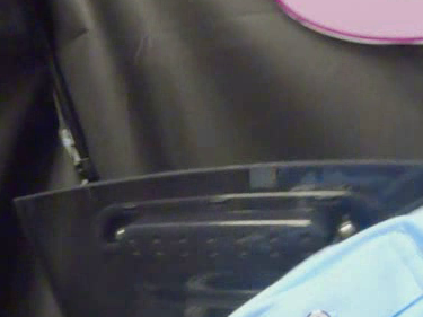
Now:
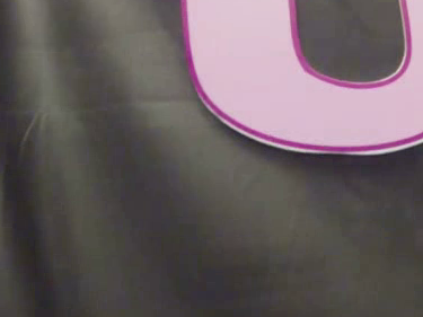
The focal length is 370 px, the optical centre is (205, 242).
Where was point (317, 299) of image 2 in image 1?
[407, 134]
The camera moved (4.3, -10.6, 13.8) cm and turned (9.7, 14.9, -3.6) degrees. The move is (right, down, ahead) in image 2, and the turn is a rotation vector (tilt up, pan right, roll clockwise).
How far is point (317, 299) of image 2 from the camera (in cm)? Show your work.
Same point in image 1: (407, 134)
Lens distortion: too large to triangulate
Estimated depth ≈ 25.9 cm
